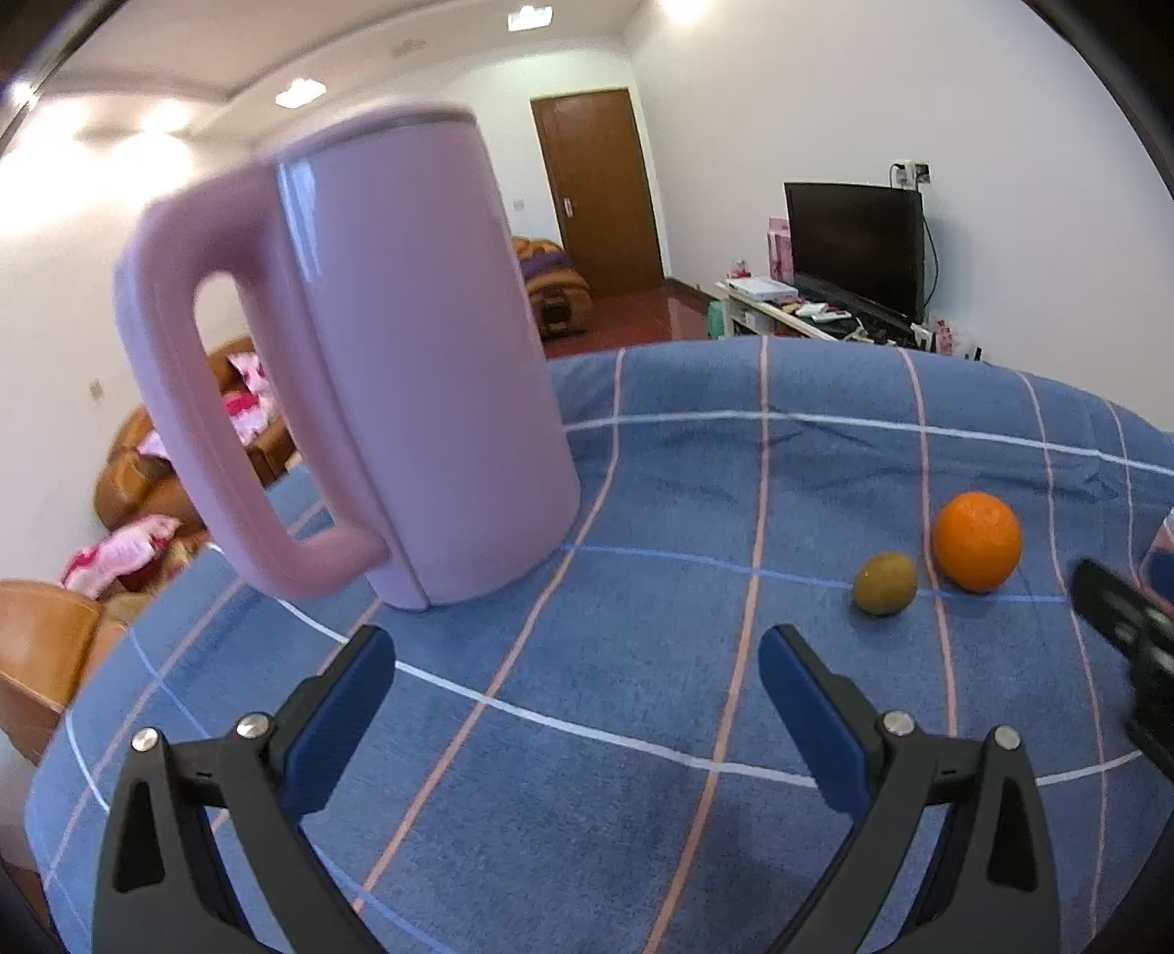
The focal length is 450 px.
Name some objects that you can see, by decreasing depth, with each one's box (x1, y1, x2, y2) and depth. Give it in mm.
1. brown wooden door: [532, 90, 664, 297], 3071 mm
2. brown leather sofa: [514, 237, 593, 341], 2868 mm
3. pink pillow: [228, 352, 271, 396], 2066 mm
4. pink pillow: [136, 391, 277, 460], 1784 mm
5. white tv stand: [716, 282, 837, 341], 1737 mm
6. pink box: [768, 217, 794, 284], 1698 mm
7. black television: [785, 183, 925, 324], 1165 mm
8. green round fruit: [853, 553, 918, 616], 143 mm
9. purple mug: [115, 104, 580, 609], 124 mm

